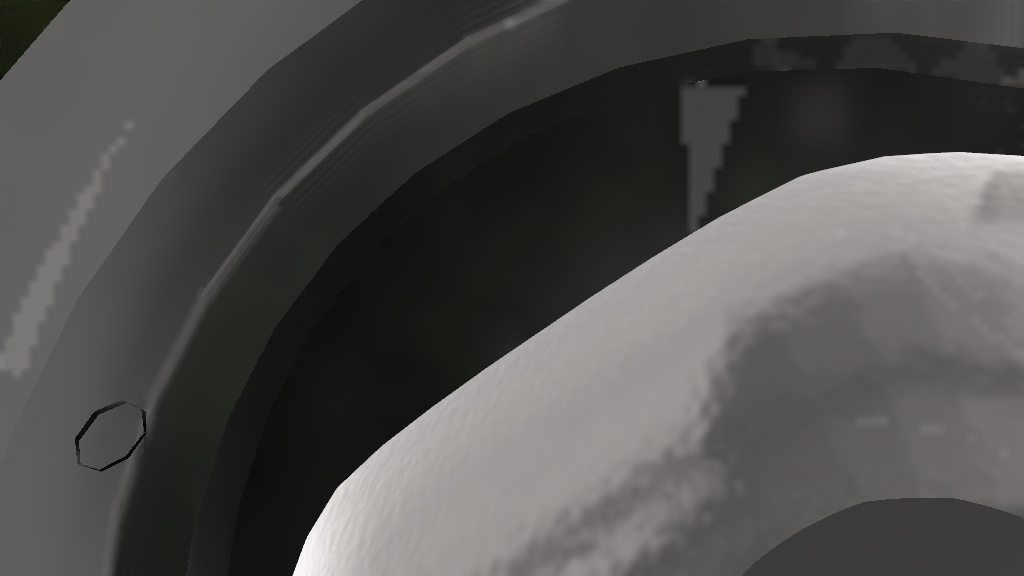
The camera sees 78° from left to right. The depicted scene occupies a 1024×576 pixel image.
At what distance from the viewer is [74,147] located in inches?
0.75

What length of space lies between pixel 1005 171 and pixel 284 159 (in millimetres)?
29

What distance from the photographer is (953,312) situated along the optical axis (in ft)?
0.063

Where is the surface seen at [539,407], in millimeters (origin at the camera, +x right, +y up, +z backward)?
(1, -5, -26)

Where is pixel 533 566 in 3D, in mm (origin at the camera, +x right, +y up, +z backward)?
(1, -9, -21)

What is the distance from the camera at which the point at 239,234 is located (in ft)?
0.098

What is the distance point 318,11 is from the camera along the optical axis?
0.020m

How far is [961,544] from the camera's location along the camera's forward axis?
0.024 meters

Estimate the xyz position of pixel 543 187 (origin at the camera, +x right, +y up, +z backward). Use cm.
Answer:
(0.2, 0.5, -3.1)

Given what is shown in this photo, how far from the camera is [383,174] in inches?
1.18

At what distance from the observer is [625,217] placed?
1.16 inches

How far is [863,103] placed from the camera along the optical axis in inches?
1.05

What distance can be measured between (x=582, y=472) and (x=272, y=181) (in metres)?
0.019

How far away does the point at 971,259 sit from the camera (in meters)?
0.020

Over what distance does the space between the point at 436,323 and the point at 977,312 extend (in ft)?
0.073

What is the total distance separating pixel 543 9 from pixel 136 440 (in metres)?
0.028

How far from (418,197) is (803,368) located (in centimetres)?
2.0

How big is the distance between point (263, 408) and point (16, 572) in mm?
12
